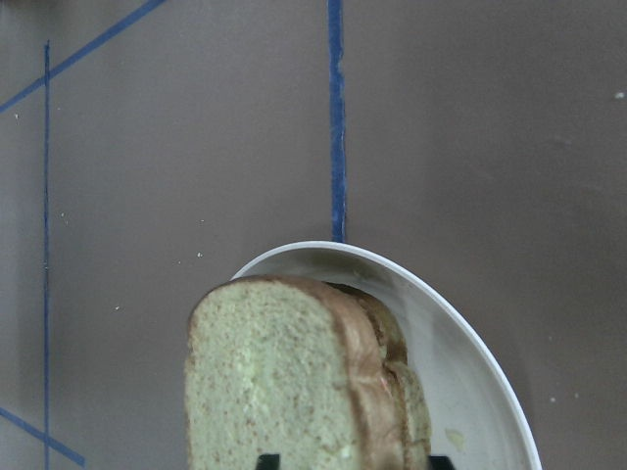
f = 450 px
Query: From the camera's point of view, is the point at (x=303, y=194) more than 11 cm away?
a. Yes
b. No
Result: a
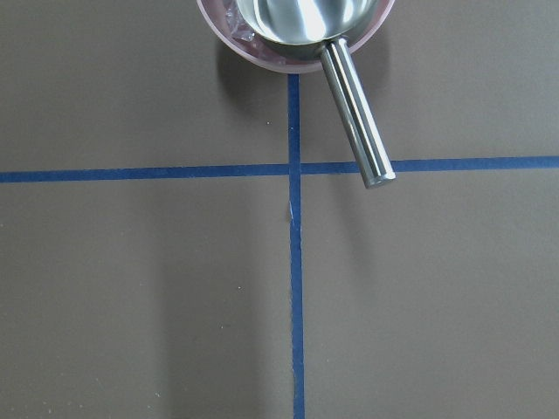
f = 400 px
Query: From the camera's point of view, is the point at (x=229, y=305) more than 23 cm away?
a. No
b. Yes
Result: b
